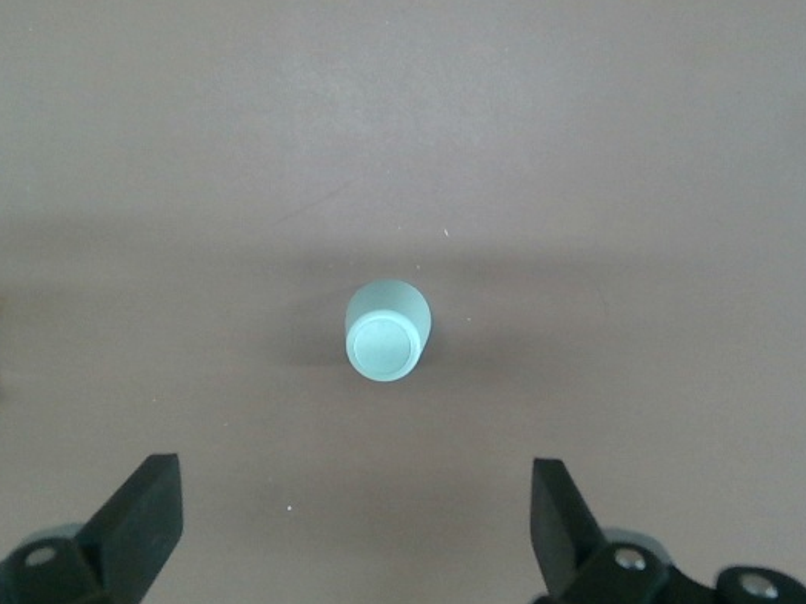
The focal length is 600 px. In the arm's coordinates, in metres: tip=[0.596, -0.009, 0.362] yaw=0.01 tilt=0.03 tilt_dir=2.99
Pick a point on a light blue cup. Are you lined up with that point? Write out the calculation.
Light blue cup: at (389, 321)
Where the gripper would land: (399, 278)
Offset right in the image ≈ -0.005 m
Offset up in the image ≈ -0.021 m
Image right, in the arm's axes = (cos(yaw), sin(yaw)) = (cos(0.01), sin(0.01)) = (1.000, 0.010)
Image up, in the arm's axes = (-sin(yaw), cos(yaw)) = (-0.010, 1.000)
Move = offset right · image right + offset up · image up = -0.005 · (1.000, 0.010) + (-0.021) · (-0.010, 1.000) = (-0.005, -0.021) m
Target = tip + move = (0.596, -0.009) + (-0.005, -0.021) = (0.591, -0.030) m
Distance to move = √((-0.005)² + (-0.021)²) = 0.022 m
Lined up (within 0.02 m)? 0.022 ≥ 0.02, so no
